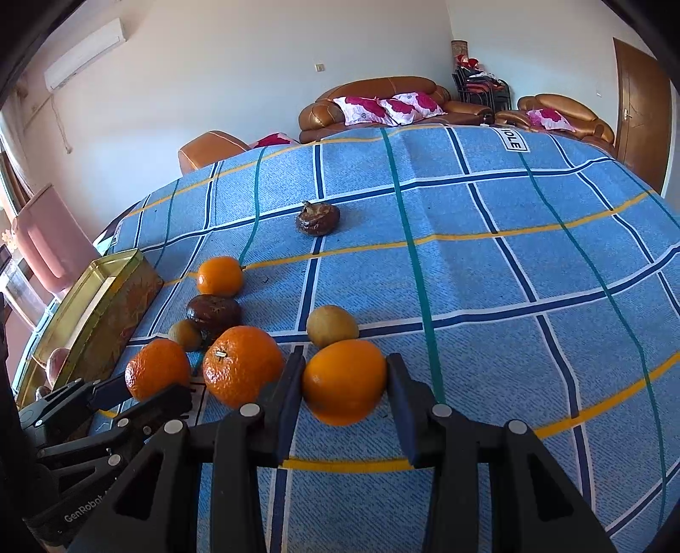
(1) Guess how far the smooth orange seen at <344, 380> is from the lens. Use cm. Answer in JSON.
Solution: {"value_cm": 9.7}
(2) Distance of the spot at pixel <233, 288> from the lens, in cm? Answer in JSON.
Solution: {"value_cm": 19.5}
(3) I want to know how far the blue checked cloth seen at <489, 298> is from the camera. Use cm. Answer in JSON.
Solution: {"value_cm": 15.0}
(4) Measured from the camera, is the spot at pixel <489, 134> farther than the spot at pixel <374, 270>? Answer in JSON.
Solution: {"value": true}
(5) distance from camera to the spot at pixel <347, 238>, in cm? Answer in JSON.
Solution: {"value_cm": 22.4}
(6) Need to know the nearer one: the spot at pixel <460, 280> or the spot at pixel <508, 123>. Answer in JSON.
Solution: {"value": "spot at pixel <460, 280>"}
